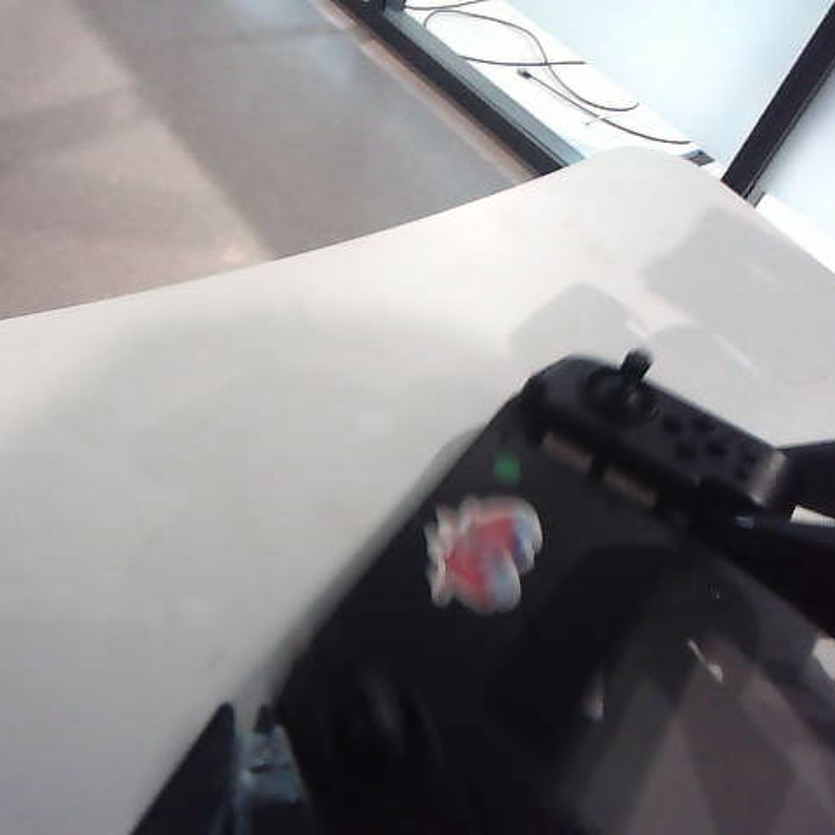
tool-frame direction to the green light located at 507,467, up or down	down
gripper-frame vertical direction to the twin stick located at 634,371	down
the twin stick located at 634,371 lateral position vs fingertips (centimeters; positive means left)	-13.6
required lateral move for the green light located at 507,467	right
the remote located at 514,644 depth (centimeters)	25.6
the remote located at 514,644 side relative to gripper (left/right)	right
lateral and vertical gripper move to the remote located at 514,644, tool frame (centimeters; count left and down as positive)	(-7.2, 10.9)
